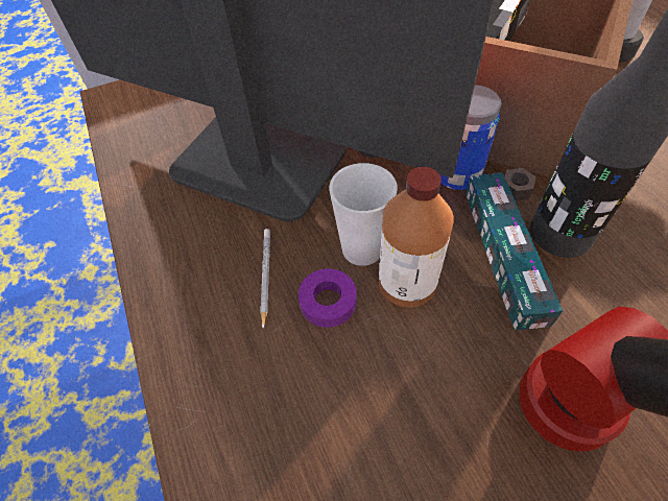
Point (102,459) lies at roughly 104 cm from the camera.
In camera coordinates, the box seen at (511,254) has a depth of 53 cm.
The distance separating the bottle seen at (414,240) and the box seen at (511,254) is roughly 16 cm.
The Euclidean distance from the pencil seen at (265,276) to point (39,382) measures 91 cm.
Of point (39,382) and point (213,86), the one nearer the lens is point (213,86).
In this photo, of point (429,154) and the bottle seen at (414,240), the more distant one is point (429,154).
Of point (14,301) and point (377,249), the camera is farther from point (14,301).
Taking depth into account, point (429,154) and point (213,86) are 27 cm apart.
